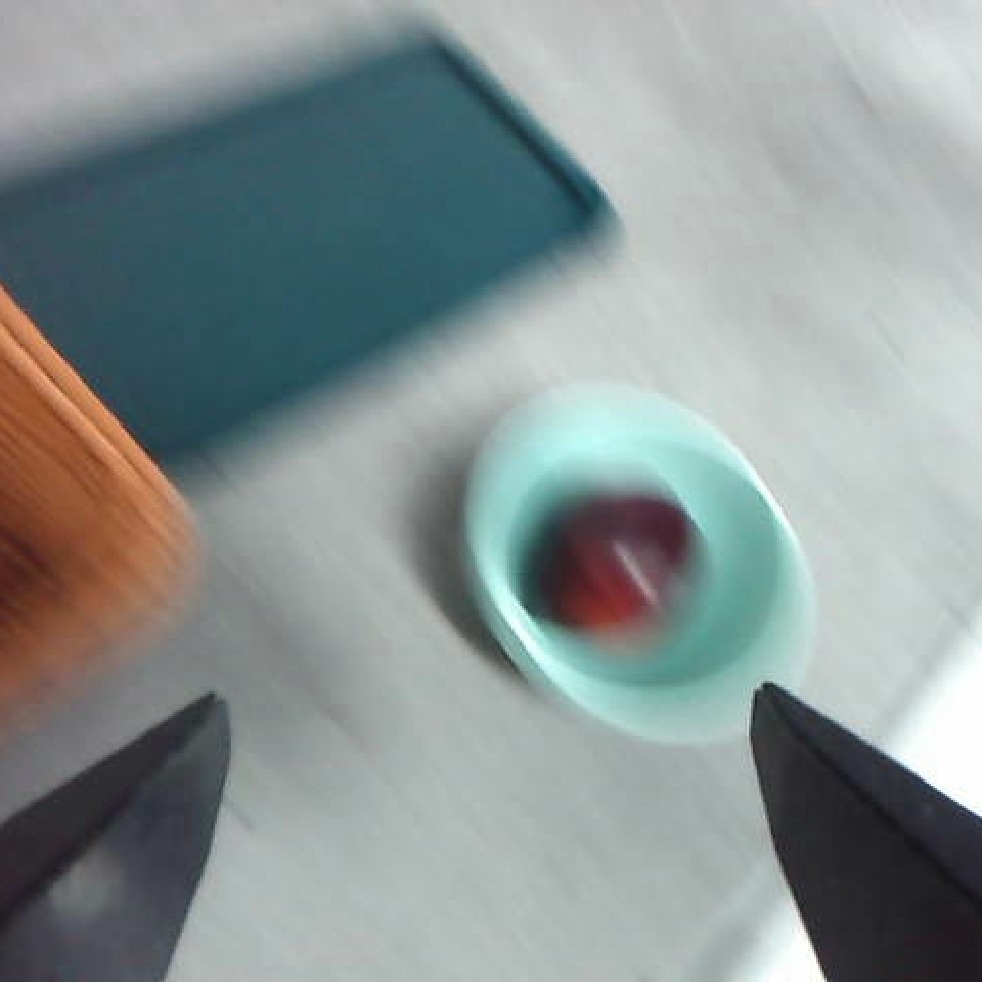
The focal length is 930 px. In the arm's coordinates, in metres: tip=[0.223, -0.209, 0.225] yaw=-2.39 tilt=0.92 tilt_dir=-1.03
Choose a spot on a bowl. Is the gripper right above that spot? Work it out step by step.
Bowl: pixel (737, 655)
Going straight down, the gripper lands at: (332, 911)
Offset right in the image: about 0.136 m
Offset up in the image: about 0.084 m
Image right, in the arm's axes = (cos(yaw), sin(yaw)) = (cos(-2.39), sin(-2.39)) = (-0.731, -0.683)
Image up, in the arm's axes = (-sin(yaw), cos(yaw)) = (0.683, -0.731)
Move = offset right * image right + offset up * image up = 0.136 * (-0.731, -0.683) + 0.084 * (0.683, -0.731) = (-0.042, -0.154) m
Target = tip + move = (0.223, -0.209) + (-0.042, -0.154) = (0.181, -0.363) m
Length of the move = sqrt((-0.042)^2 + (-0.154)^2) = 0.160 m
Lined up (within 0.02 m)? 0.160 >= 0.02, so no
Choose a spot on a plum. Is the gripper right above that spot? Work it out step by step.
Plum: pixel (618, 563)
Going straight down, the gripper lands at: (332, 911)
Offset right in the image: about 0.083 m
Offset up in the image: about 0.105 m
Image right, in the arm's axes = (cos(yaw), sin(yaw)) = (cos(-2.39), sin(-2.39)) = (-0.731, -0.683)
Image up, in the arm's axes = (-sin(yaw), cos(yaw)) = (0.683, -0.731)
Move = offset right * image right + offset up * image up = 0.083 * (-0.731, -0.683) + 0.105 * (0.683, -0.731) = (0.011, -0.133) m
Target = tip + move = (0.223, -0.209) + (0.011, -0.133) = (0.234, -0.342) m
Length of the move = sqrt(0.011^2 + (-0.133)^2) = 0.133 m
Lined up (within 0.02 m)? 0.133 >= 0.02, so no
